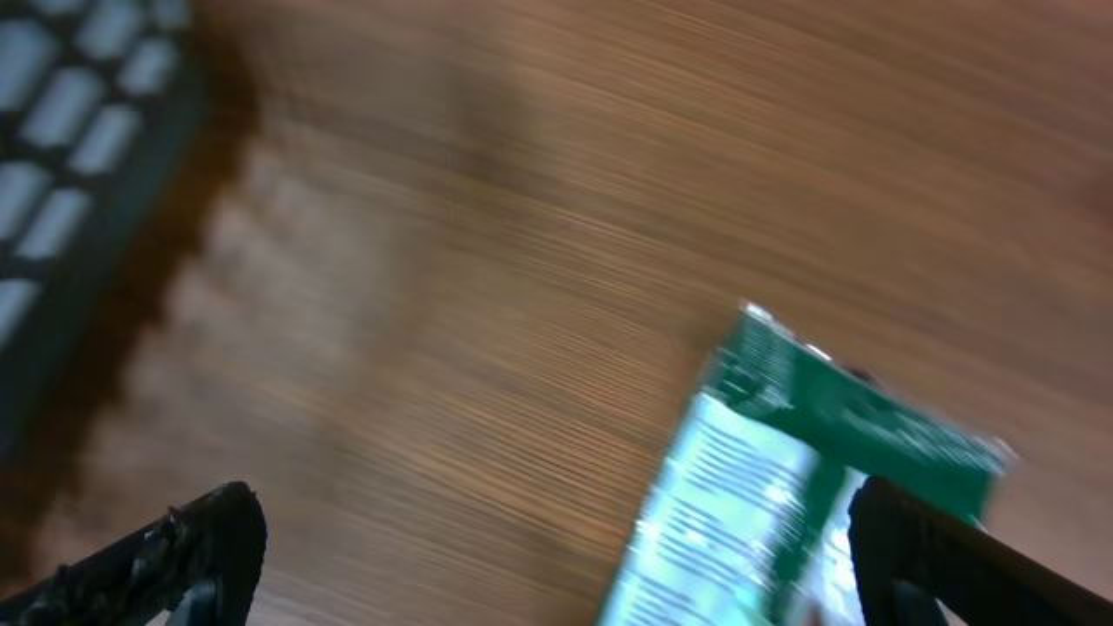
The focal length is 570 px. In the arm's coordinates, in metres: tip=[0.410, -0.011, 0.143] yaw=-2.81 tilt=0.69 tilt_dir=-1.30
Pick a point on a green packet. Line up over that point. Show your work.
Green packet: pixel (736, 559)
Going straight down, the gripper lands at: (534, 475)
Offset right in the picture ≈ 0.084 m
Offset up in the picture ≈ -0.033 m
Picture right, in the arm's axes = (cos(yaw), sin(yaw)) = (cos(-2.81), sin(-2.81)) = (-0.946, -0.326)
Picture up, in the arm's axes = (-sin(yaw), cos(yaw)) = (0.326, -0.946)
Move = offset right × picture right + offset up × picture up = 0.084 × (-0.946, -0.326) + (-0.033) × (0.326, -0.946) = (-0.090, 0.004) m
Target = tip + move = (0.410, -0.011) + (-0.090, 0.004) = (0.320, -0.007) m
Distance to move = √((-0.090)² + 0.004²) = 0.090 m
Already lined up (within 0.02 m)? 0.090 ≥ 0.02, so no
